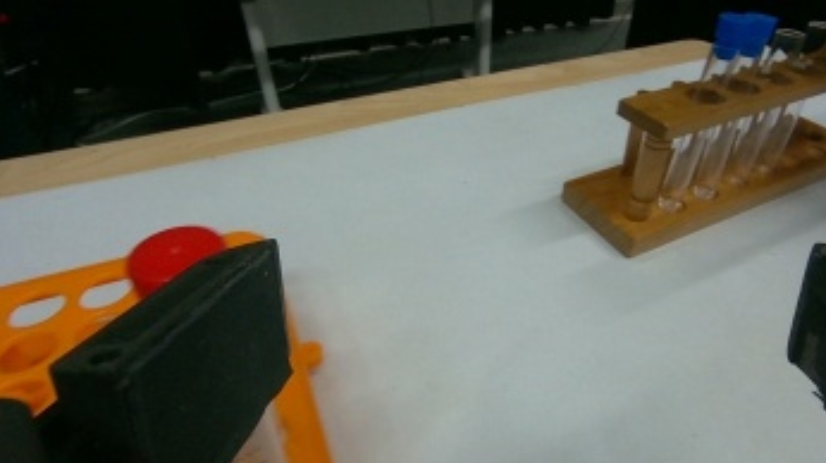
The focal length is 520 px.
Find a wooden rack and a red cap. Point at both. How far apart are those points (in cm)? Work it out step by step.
Wooden rack: at (609, 196), depth: about 32.6 cm
Red cap: at (185, 244), depth: about 11.8 cm
Gap in the image plane: about 14.8 cm
Depth gap = 32.6 - 11.8 = 20.8 cm
Total distance = sqrt(gap in the image plane^2 + depth gap^2) = sqrt(14.8^2 + 20.8^2) = 25.5 cm
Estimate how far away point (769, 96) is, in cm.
28.5
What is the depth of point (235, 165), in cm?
36.6
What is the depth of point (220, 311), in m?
0.07
